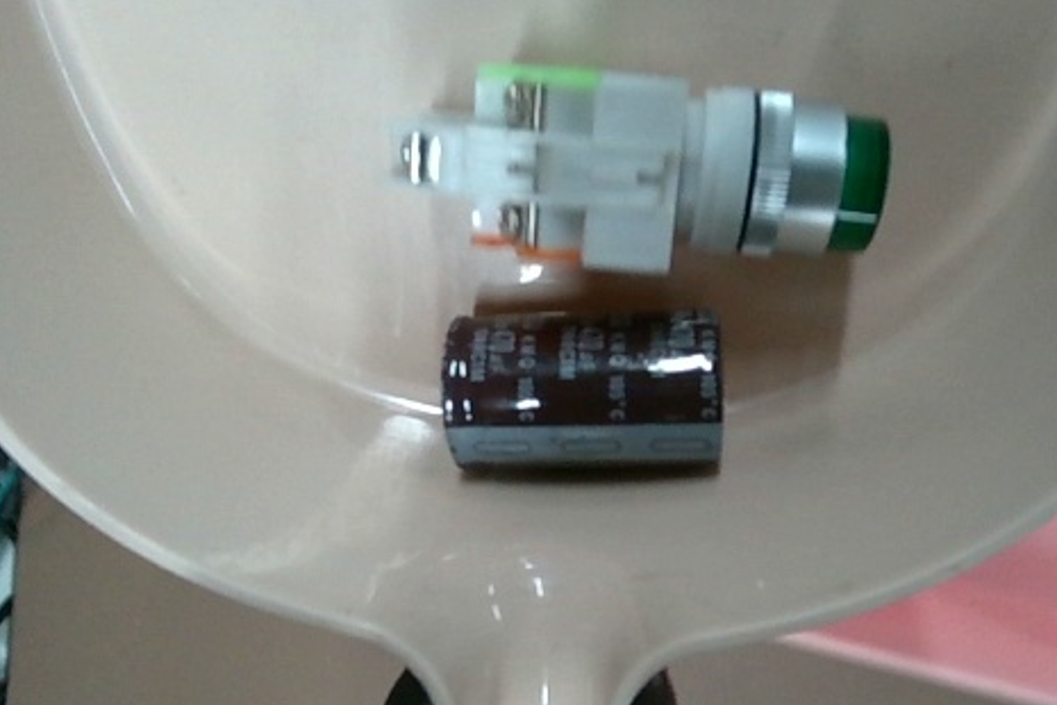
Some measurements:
**Question:** What's the minimum gripper opening that fits around the dark purplish-black cylinder?
a) 12.0 cm
b) 3.0 cm
c) 23.8 cm
d) 6.0 cm
**Answer:** b

**Question:** I'm curious how long the dark purplish-black cylinder is.
a) 42.7 cm
b) 5.5 cm
c) 10.9 cm
d) 21.6 cm
**Answer:** b

**Question:** What's the camera depth reading for the dark purplish-black cylinder?
a) 35.3 cm
b) 17.2 cm
**Answer:** b

